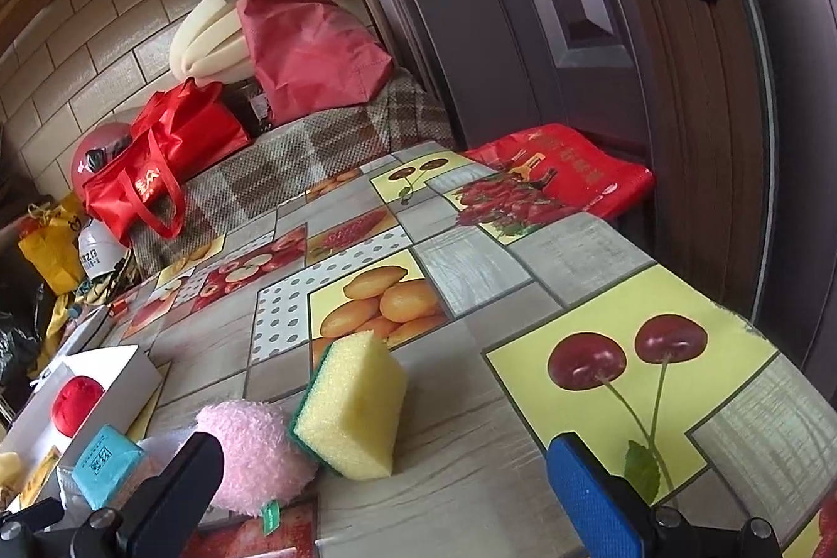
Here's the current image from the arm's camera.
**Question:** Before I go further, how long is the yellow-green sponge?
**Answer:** Estimated 65mm.

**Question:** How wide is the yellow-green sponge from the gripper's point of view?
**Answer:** Probably around 44mm.

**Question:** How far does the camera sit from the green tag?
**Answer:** Around 155mm.

